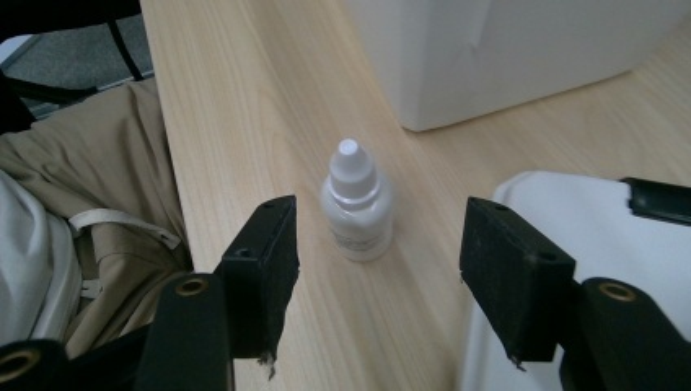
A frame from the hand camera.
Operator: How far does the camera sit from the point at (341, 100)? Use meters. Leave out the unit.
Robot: 0.24
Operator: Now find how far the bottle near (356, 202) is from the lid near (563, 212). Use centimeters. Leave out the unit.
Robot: 10
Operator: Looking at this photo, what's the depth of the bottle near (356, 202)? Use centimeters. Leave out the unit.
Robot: 14
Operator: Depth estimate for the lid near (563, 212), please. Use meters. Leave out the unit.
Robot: 0.16
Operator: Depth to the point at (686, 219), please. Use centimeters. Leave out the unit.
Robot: 15
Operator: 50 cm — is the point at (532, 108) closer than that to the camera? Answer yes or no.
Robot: Yes
